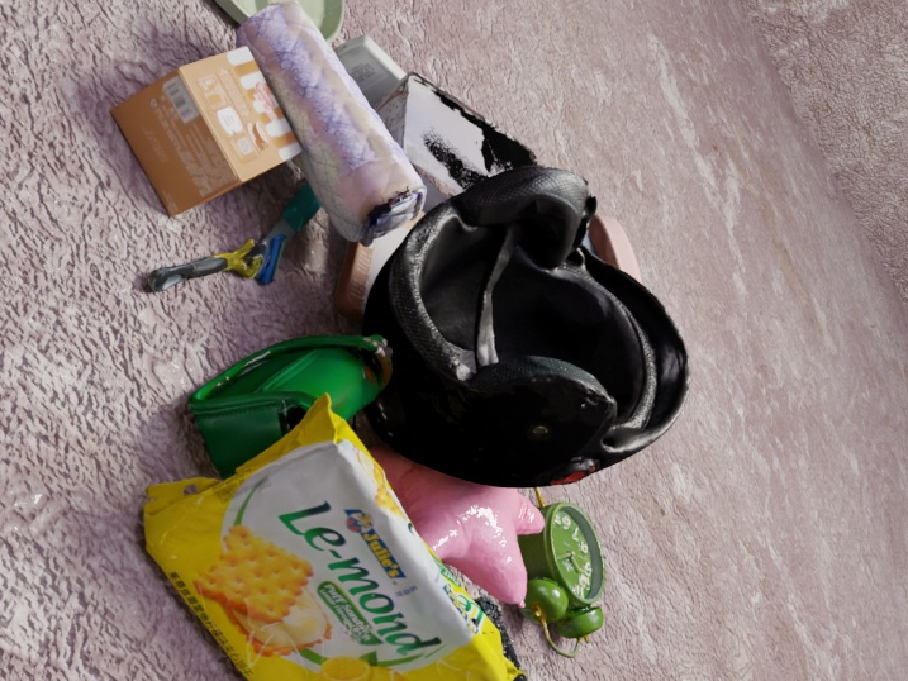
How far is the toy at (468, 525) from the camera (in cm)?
99.4
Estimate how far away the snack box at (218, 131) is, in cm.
89.1
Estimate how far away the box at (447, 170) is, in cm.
110.7
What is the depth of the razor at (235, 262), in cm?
88.7
